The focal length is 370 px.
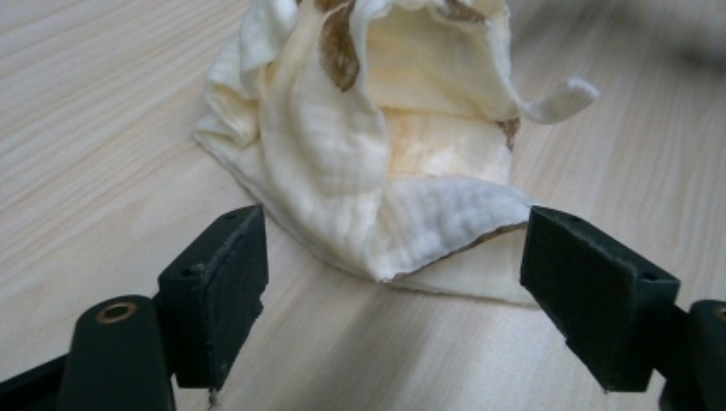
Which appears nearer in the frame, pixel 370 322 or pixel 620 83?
pixel 370 322

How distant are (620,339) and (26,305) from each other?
161 mm

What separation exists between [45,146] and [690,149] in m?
0.31

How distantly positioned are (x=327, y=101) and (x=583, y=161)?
13.5cm

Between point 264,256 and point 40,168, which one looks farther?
point 40,168

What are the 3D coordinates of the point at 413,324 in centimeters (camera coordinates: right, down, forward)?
(1.8, 4.3, 13.3)

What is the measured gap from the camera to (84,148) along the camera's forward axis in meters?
0.14

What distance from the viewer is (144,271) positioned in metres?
0.13

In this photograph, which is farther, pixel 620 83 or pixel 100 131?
pixel 620 83

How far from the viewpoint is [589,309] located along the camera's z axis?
0.245ft

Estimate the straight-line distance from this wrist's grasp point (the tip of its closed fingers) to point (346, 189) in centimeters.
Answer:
2.2

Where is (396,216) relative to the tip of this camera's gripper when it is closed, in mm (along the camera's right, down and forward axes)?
(2, -4, 17)

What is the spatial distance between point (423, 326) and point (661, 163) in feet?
0.52

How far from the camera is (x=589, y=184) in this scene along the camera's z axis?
0.18 metres

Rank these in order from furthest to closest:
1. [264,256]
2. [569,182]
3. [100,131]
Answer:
[569,182], [100,131], [264,256]

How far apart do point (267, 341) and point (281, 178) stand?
56 millimetres

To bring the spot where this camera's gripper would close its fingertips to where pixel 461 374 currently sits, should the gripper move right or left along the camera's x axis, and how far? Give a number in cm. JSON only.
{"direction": "right", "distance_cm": 2.4}

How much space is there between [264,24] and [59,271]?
0.363 feet

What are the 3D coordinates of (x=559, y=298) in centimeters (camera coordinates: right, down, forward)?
(4.4, 2.1, 8.3)

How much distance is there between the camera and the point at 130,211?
136 millimetres

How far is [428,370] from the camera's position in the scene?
12.7cm

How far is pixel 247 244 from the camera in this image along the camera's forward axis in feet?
0.27

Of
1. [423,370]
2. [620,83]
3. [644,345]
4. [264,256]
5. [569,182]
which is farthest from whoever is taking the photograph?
[620,83]

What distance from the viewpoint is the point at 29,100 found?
15.1cm

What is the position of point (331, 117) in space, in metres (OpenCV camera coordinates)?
(-0.011, -0.029, 0.124)

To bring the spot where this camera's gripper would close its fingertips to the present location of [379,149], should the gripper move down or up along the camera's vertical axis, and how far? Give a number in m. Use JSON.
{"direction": "up", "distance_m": 0.026}

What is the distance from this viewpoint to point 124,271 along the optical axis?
0.13 m
